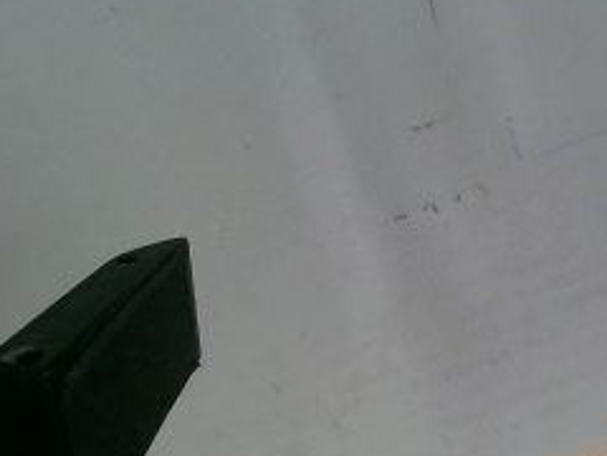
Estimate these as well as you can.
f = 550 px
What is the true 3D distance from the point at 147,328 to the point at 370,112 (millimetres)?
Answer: About 120 mm
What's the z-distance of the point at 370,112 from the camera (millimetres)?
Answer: About 181 mm
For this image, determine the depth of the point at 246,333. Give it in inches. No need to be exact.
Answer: About 8 in
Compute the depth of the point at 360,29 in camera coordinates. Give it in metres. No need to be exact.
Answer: About 0.17 m
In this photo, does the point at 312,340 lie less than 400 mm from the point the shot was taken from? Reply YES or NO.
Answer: YES
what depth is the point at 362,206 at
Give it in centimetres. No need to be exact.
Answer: About 19 cm
